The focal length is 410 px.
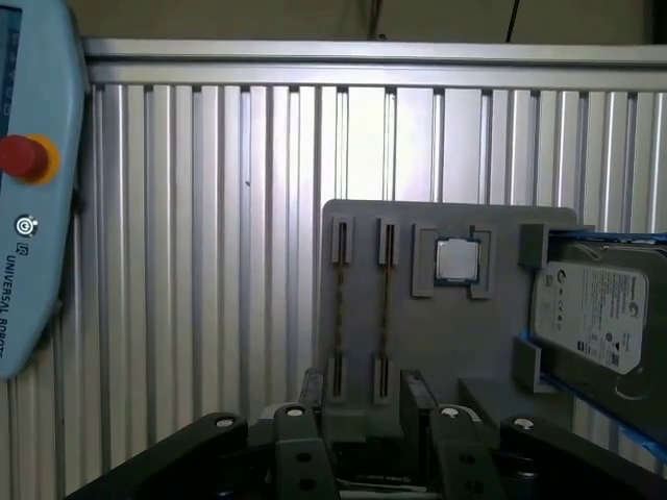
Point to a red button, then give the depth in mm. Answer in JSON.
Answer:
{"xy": [21, 156], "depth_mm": 282}

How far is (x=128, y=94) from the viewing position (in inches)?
13.23

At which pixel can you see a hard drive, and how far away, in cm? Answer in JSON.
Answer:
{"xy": [599, 313], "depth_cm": 24.9}

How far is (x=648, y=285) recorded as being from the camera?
213 mm

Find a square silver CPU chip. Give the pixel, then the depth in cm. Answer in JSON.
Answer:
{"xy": [456, 259], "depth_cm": 32.1}

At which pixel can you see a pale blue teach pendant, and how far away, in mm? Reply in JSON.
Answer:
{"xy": [31, 209], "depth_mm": 302}

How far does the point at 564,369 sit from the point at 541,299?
0.055m

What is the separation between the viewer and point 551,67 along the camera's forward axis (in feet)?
1.092

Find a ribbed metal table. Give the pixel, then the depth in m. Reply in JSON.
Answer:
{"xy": [210, 209], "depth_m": 0.339}

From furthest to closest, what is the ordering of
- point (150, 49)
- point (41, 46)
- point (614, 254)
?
1. point (150, 49)
2. point (41, 46)
3. point (614, 254)

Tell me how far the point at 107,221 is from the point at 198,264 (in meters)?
0.084

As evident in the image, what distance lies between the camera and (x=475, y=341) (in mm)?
337

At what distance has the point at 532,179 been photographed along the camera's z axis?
335 millimetres

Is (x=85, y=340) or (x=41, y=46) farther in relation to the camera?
(x=85, y=340)

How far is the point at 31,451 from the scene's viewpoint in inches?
13.83

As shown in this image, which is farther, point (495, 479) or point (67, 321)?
point (67, 321)

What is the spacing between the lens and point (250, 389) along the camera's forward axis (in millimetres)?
346

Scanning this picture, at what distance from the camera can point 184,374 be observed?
0.347m

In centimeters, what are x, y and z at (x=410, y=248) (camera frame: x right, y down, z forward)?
(6.1, -0.5, 32.9)

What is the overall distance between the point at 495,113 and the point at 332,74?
136 mm

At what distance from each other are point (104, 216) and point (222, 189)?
10.1 cm

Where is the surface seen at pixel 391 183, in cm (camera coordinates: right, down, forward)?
(4.7, -5.8, 33.6)

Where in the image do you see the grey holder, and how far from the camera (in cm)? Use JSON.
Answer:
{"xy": [448, 343], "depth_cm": 33.7}
